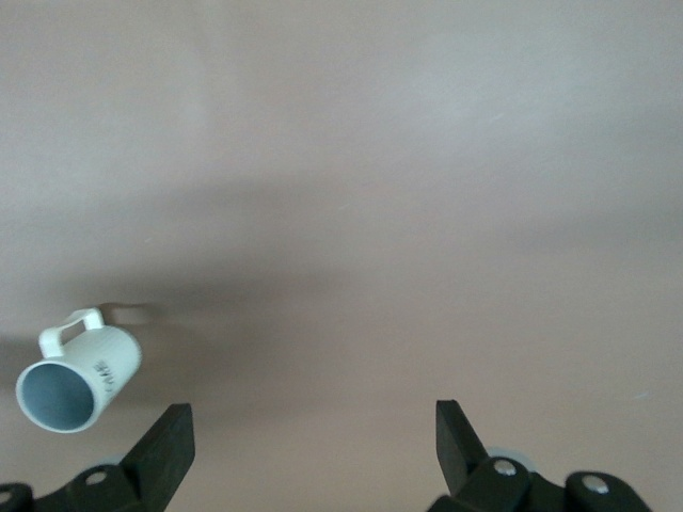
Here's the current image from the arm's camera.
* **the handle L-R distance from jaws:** left by 28 cm
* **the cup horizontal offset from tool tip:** left by 29 cm
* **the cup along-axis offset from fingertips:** 27 cm
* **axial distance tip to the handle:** 31 cm
